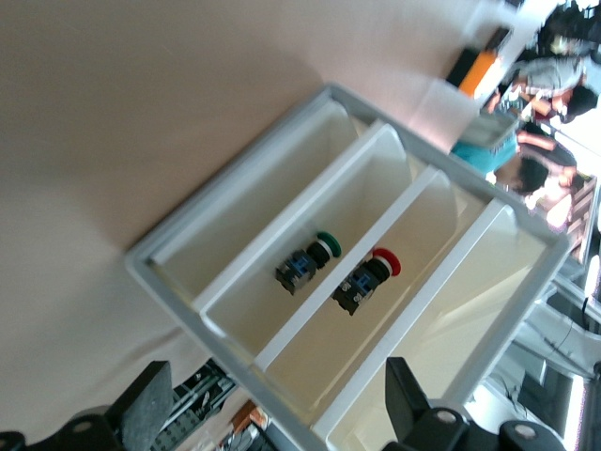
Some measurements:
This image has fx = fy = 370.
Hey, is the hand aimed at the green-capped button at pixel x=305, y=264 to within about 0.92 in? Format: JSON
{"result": true}
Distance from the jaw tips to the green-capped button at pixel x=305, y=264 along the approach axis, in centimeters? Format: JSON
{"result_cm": 24.7}
